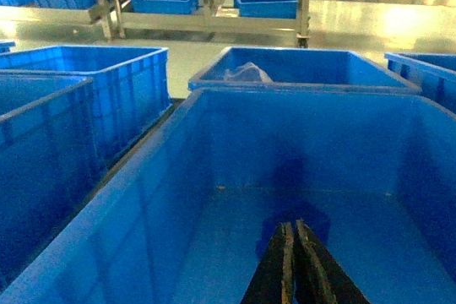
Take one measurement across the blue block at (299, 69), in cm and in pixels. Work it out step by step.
Actual span ≈ 35.4 cm
Edge pixels: (203, 68), (390, 71)
Span in pixels = sqrt((390 - 203)^2 + (71 - 68)^2) = 187 px
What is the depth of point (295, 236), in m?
0.10
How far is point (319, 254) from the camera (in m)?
0.09
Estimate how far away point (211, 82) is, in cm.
49.9
